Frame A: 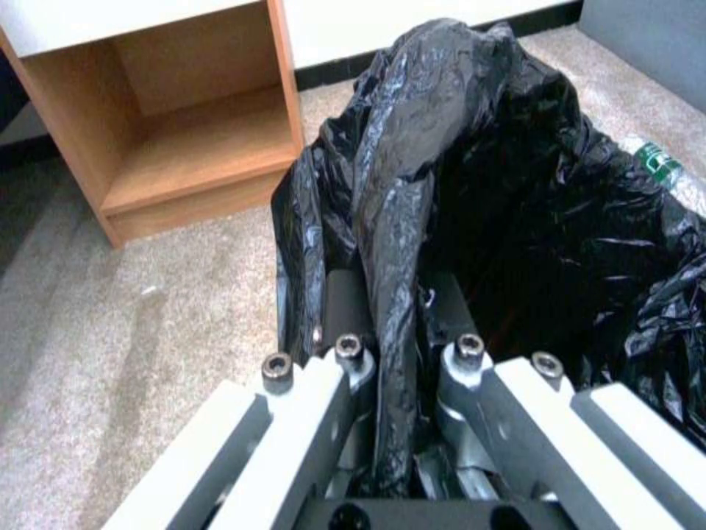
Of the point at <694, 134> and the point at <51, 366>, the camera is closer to the point at <51, 366>.
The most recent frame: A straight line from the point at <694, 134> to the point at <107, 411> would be 107.2 cm long.
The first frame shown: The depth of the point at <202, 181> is 66.4 cm.
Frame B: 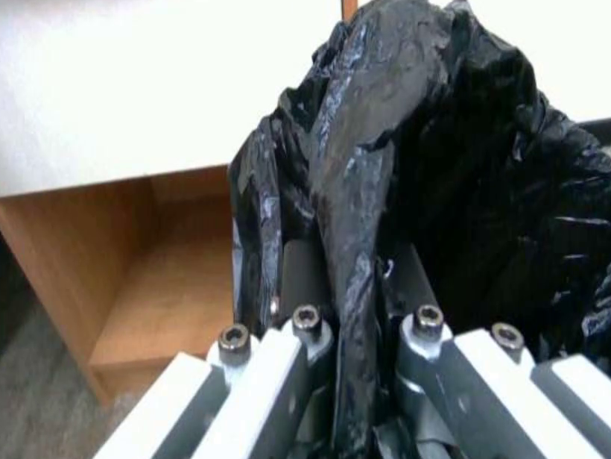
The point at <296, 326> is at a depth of 9.6 cm.
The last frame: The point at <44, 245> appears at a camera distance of 42.9 cm.
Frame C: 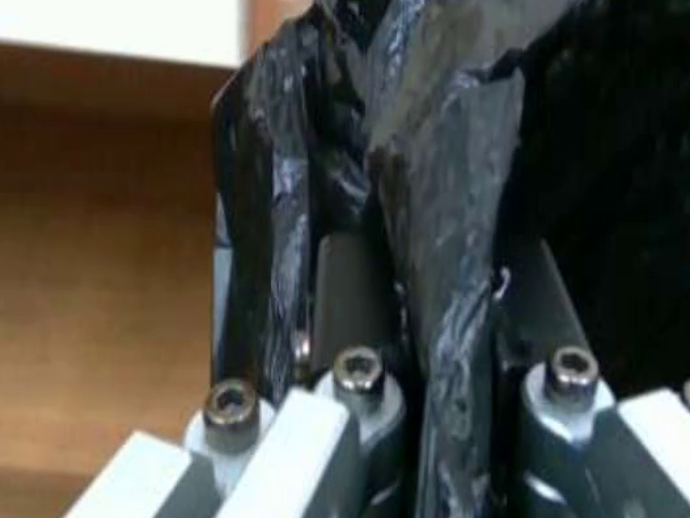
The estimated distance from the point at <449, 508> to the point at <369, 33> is 7.7 cm.
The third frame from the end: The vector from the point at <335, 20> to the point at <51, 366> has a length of 82.2 cm.
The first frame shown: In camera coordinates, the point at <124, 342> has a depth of 55.4 cm.
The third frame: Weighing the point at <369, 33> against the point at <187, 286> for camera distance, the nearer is the point at <369, 33>.
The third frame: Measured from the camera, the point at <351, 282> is 11.2 cm away.
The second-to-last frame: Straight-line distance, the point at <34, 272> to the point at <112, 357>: 13.2 cm.
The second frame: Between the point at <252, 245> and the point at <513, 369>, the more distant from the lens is the point at <252, 245>.
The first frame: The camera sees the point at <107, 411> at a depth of 48.5 cm.
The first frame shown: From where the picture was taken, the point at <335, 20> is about 93.0 cm away.
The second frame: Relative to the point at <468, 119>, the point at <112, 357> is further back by 34.6 cm.
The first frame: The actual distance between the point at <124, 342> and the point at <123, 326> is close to 2.7 cm.
